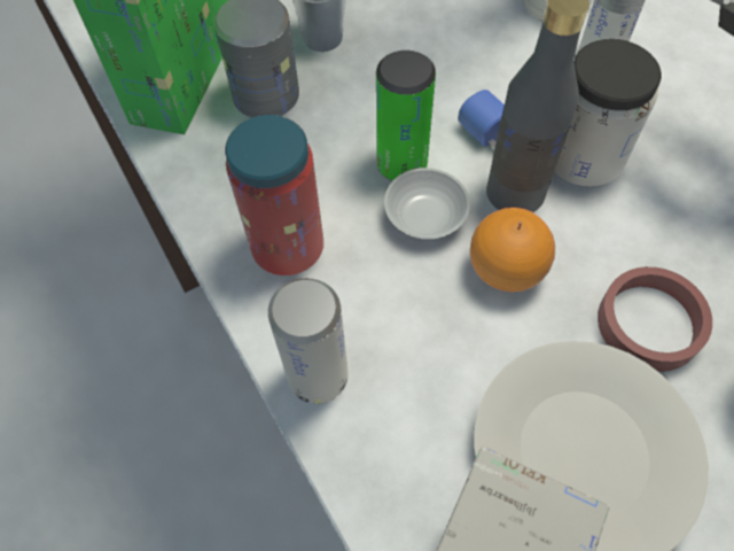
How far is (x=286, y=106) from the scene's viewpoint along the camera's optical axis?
2.493ft

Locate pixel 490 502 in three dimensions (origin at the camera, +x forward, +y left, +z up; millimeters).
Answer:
(364, -63, -116)

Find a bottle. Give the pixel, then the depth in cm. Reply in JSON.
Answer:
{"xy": [538, 111], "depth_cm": 57.8}

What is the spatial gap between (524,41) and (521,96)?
0.277 m

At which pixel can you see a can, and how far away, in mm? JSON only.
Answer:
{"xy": [404, 111], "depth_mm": 629}

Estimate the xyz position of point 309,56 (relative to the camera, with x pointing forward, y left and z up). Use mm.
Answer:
(815, 67, 251)

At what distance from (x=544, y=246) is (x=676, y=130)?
25.9 centimetres

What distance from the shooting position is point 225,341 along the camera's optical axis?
1.569 meters

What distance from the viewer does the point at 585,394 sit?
60.6cm

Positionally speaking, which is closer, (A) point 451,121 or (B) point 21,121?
(A) point 451,121

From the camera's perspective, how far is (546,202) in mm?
709

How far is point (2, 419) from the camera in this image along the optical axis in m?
1.489

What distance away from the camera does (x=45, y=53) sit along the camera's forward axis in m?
2.020

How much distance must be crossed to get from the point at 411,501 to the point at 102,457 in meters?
1.066

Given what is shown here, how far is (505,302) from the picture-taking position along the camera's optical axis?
655 mm

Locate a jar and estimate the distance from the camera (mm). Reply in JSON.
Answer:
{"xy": [275, 193], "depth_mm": 556}

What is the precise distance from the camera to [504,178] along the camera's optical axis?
0.664 metres

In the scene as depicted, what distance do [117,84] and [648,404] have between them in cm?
58.4

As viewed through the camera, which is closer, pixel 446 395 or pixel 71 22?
pixel 446 395

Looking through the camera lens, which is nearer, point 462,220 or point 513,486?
point 513,486
